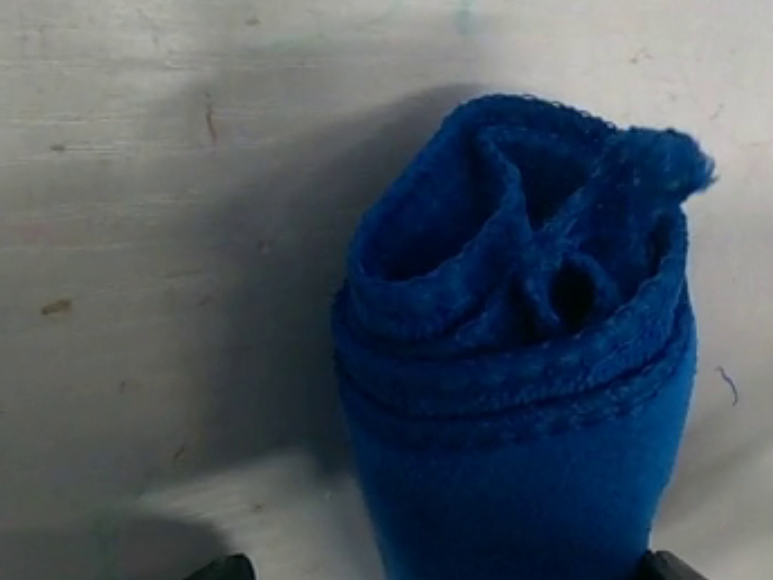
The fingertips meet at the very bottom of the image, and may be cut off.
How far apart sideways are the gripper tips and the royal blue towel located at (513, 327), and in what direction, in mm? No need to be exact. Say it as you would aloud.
Right ten millimetres.

